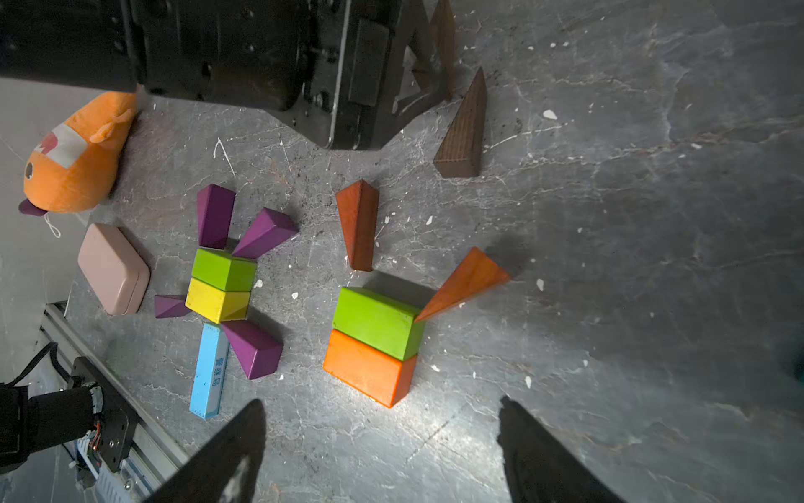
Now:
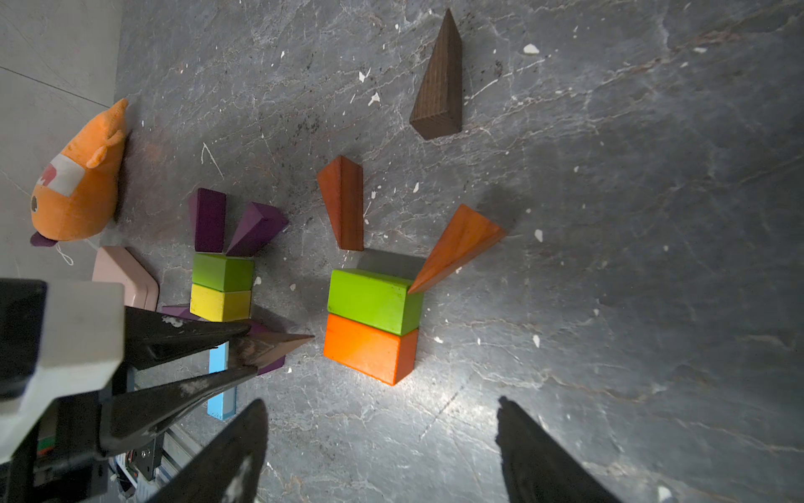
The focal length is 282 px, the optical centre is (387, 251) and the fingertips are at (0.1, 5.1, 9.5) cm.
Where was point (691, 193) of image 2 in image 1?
[677, 269]
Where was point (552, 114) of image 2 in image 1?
[563, 176]
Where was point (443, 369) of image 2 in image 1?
[437, 397]
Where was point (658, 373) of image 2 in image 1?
[634, 427]
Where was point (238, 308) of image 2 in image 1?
[236, 308]
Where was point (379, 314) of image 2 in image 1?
[383, 337]
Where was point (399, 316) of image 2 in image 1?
[403, 342]
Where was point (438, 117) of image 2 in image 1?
[460, 162]
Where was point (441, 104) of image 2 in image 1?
[466, 152]
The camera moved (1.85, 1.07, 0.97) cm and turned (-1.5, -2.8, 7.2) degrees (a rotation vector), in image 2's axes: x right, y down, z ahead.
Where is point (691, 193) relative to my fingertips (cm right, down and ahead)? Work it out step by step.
In image 1: (677, 269)
Lens distortion: small, but non-square pixels can throw off triangulation
Depth by eye: about 13.4 cm
Right of the camera: about 14.5 cm
Down from the camera: about -2.6 cm
Offset = (right, down, depth) - fingertips = (14.5, -2.6, 13.4) - (0.1, 5.1, 9.5) = (14.4, -7.7, 3.9) cm
Between the fingers? no
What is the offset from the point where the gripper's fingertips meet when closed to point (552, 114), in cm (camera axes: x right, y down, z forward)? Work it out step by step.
In image 1: (563, 176)
Lens distortion: small, but non-square pixels can throw off triangulation
Depth by eye: about 16.5 cm
Right of the camera: about 9.7 cm
Down from the camera: about -7.5 cm
Offset = (right, down, depth) - fingertips = (9.7, -7.5, 16.5) - (0.1, 5.1, 9.5) = (9.6, -12.6, 7.0) cm
Between the fingers? no
